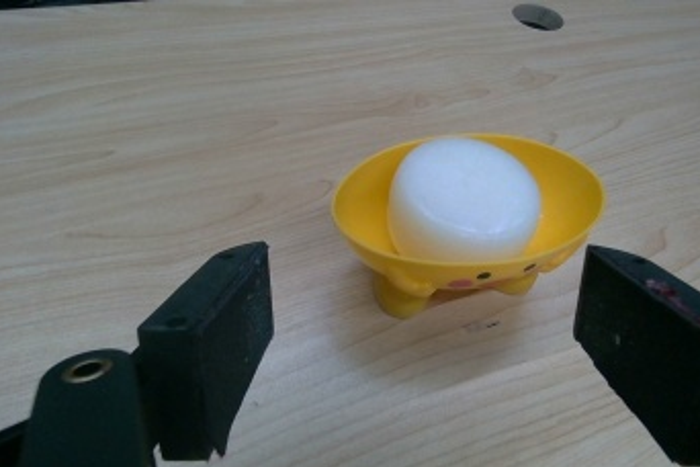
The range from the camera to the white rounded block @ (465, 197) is 18.2 cm.
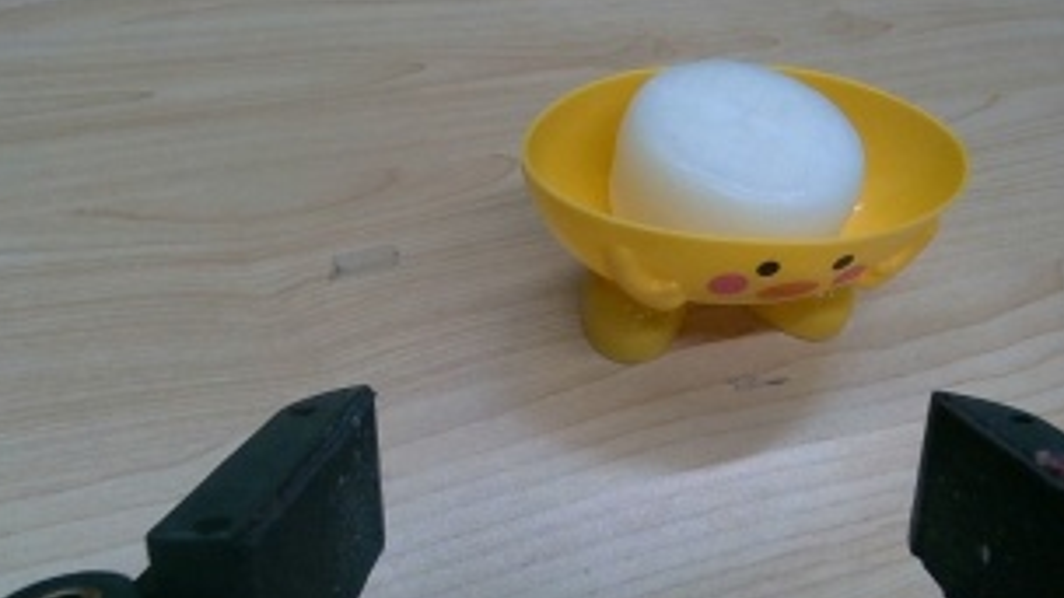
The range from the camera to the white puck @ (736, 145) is 18.9 cm.
